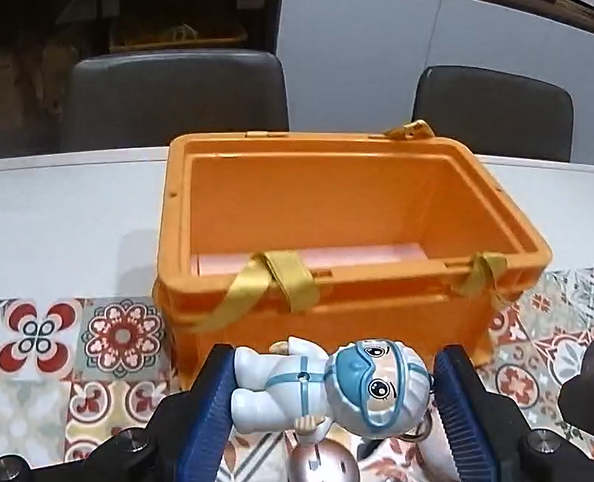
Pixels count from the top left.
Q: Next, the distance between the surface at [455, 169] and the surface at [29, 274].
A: Around 18.5 inches, point to point.
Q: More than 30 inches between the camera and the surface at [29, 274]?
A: no
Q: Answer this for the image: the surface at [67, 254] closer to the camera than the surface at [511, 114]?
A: yes
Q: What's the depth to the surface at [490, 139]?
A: Its depth is about 29.9 inches.
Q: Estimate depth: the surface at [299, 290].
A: It's roughly 10.7 inches from the lens.
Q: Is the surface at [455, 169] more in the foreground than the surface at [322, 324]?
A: no
